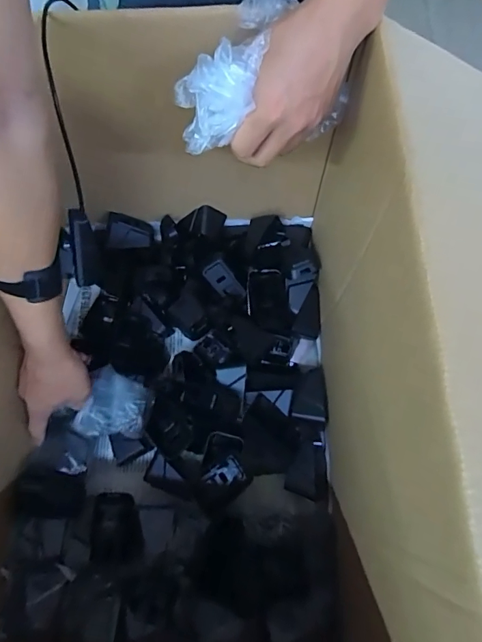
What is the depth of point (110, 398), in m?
0.488
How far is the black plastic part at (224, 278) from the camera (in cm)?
56.8
